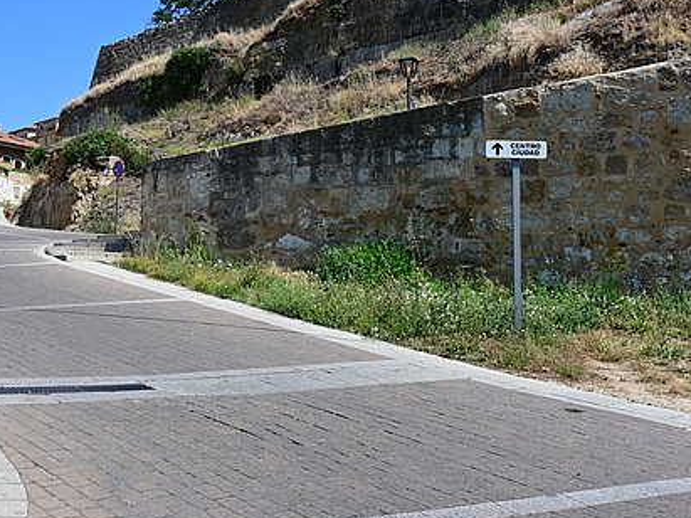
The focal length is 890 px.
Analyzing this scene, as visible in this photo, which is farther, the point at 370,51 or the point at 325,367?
the point at 370,51

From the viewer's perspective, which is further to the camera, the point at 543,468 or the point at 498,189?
the point at 498,189

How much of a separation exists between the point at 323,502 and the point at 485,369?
180 inches

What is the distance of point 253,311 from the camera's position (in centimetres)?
1191

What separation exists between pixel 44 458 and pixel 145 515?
3.39ft

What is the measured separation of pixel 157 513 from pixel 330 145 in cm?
1063

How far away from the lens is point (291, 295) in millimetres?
12267

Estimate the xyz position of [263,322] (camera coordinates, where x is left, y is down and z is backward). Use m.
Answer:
(1.03, 0.77, -10.96)

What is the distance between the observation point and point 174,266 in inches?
616

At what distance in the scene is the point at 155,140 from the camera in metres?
34.8

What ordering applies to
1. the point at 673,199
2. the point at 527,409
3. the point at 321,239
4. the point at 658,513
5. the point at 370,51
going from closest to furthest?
1. the point at 658,513
2. the point at 527,409
3. the point at 673,199
4. the point at 321,239
5. the point at 370,51

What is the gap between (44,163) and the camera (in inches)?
1544

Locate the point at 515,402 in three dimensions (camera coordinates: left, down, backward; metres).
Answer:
(-1.27, 1.09, -7.21)

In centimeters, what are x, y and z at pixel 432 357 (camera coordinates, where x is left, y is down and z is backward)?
(-84, 97, -920)

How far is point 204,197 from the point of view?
16835mm

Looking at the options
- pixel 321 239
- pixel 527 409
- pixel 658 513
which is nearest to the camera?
pixel 658 513

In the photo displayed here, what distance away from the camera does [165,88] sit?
3995 cm

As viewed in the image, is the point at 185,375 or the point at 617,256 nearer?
the point at 185,375

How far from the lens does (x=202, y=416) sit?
5.97 metres

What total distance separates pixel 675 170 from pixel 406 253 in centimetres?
383

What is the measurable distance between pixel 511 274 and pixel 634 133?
231cm

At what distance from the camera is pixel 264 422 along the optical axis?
5.92 metres

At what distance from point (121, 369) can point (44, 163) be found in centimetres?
3437
